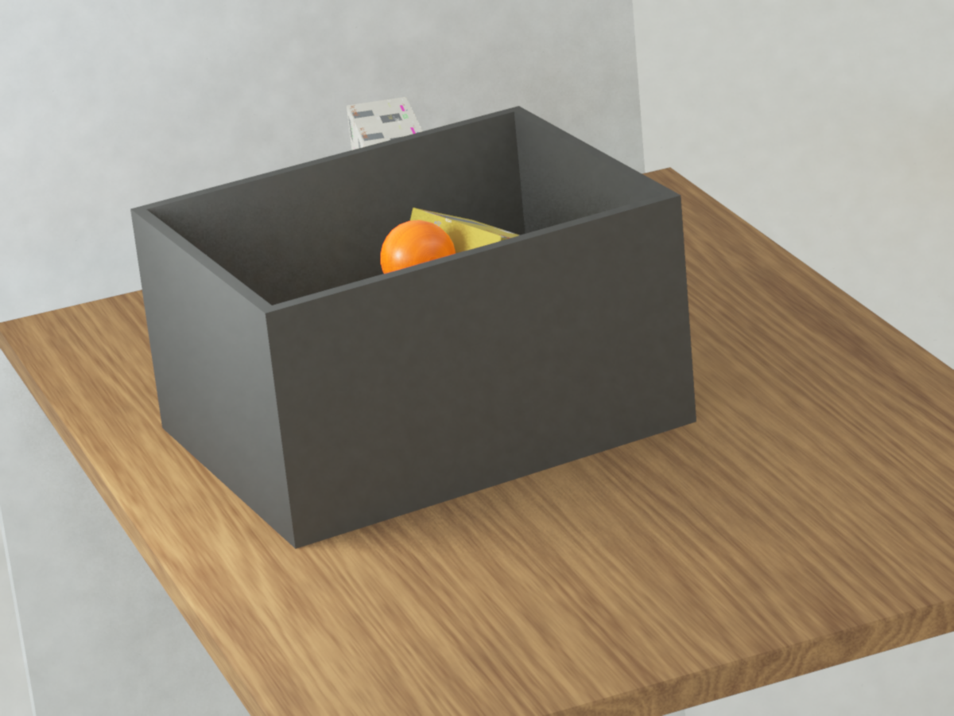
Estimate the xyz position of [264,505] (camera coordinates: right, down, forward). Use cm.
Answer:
(-18.4, 12.8, 275.3)

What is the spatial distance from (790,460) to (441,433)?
30.8 cm

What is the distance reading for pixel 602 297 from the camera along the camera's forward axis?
2773mm

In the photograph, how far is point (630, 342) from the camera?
280.3 centimetres

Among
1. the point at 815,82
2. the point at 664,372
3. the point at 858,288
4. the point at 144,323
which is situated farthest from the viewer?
the point at 815,82

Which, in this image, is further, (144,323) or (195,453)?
(144,323)

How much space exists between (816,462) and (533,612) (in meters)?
0.34

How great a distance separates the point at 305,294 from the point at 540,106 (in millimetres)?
599

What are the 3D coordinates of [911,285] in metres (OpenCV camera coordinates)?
(0.748, -0.125, 5.465)

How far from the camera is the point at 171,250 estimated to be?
279.5 cm

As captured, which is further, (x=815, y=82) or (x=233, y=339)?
(x=815, y=82)

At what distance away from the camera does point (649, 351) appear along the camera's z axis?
2.82m

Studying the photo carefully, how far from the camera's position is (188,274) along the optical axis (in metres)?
2.77

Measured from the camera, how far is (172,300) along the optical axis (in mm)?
2830

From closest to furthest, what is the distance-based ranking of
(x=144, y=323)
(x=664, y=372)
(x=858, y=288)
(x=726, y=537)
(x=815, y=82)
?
(x=726, y=537)
(x=664, y=372)
(x=144, y=323)
(x=858, y=288)
(x=815, y=82)

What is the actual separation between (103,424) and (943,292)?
106.65 inches

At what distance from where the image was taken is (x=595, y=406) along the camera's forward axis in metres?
2.81

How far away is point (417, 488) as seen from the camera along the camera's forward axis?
2.75 metres

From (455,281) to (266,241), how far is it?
297 mm

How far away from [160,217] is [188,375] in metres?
0.15

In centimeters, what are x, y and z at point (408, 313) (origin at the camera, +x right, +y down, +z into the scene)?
(-5.8, -3.8, 268.5)

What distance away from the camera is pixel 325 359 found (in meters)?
2.66
